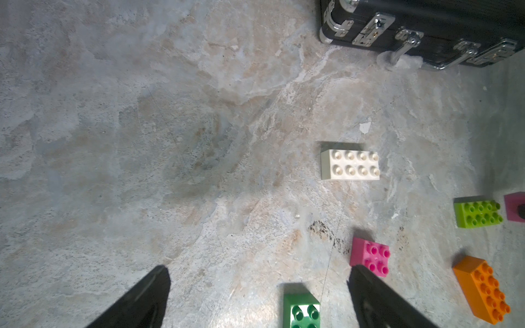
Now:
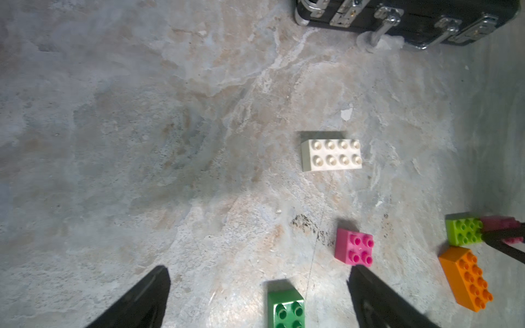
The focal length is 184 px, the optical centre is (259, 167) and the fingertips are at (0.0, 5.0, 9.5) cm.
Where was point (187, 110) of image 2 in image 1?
[218, 116]
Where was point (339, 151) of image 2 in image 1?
[358, 161]
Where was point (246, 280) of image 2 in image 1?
[264, 281]
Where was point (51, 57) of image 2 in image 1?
[104, 64]
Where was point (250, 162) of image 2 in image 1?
[273, 167]
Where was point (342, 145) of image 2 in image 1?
[361, 156]
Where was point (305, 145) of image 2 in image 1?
[325, 154]
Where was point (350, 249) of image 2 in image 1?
[366, 258]
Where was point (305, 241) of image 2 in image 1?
[321, 247]
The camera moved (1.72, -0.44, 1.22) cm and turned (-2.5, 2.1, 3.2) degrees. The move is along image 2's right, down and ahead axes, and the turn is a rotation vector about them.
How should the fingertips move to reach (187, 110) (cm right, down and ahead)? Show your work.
In image 1: (218, 116)
Lens distortion: small
With the camera's turn undone = (218, 116) rotated by (2.5, -2.1, -3.2) degrees = (207, 109)
Parallax in x = 207 − 187 = 20 px
Pixels from centre = 207 − 259 = -52 px
Depth = (focal length × move right − pixels from centre × move ahead) ÷ parallax = (184 × 1.72 − (-52) × 1.22) ÷ 20 = (316.48 − (-63.44)) ÷ 20 = 379.92 ÷ 20 = 19.0 cm
Right of the camera ≈ -7.3 cm
Down from the camera ≈ -5.5 cm
From the fingertips = (right, down, depth) − fingertips = (-7.3, -5.5, 19.0) − (0.0, 5.0, 9.5) = (-7.3, -10.5, 9.5) cm
Is that point where the fingertips would close? no
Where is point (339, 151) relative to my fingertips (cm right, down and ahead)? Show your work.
In image 1: (358, 161)
Lens distortion: small
With the camera's turn undone = (358, 161) rotated by (2.5, -2.1, -3.2) degrees = (349, 148)
Parallax in x = 349 − 339 = 10 px
Pixels from centre = 349 − 259 = 90 px
Depth = (focal length × move right − pixels from centre × move ahead) ÷ parallax = (184 × 1.72 − 90 × 1.22) ÷ 10 = (316.48 − 109.8) ÷ 10 = 206.68 ÷ 10 = 20.7 cm
Right of the camera = (x − centre x) × depth ÷ focal length = (339 − 259) × 20.7 ÷ 184 = 9.0 cm
Down from the camera = (y − centre y) × depth ÷ focal length = (151 − 167) × 20.7 ÷ 184 = -1.8 cm
From the fingertips = (right, down, depth) − fingertips = (9.0, -1.8, 20.7) − (0.0, 5.0, 9.5) = (9.0, -6.8, 11.2) cm
Is that point where the fingertips would close? no
